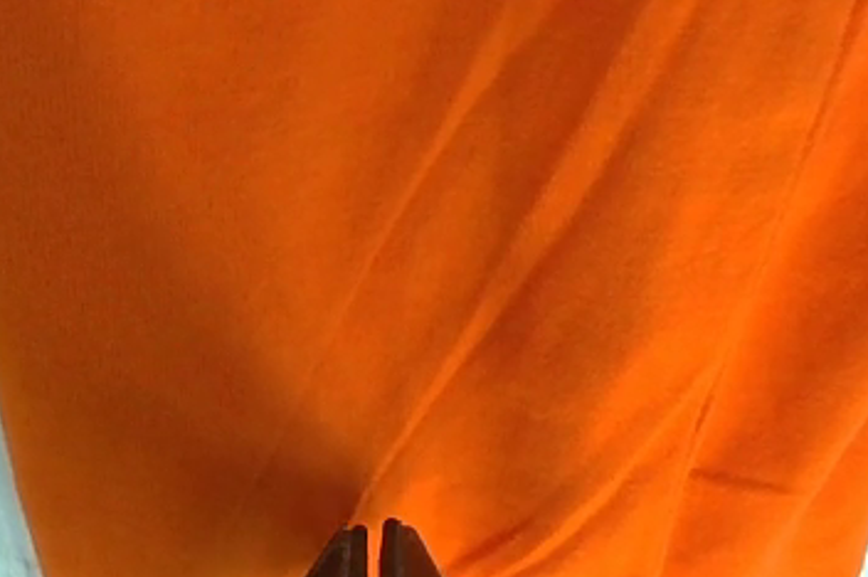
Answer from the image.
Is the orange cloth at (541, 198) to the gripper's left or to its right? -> Right.
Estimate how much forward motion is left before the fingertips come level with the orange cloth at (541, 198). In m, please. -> 0.031 metres.
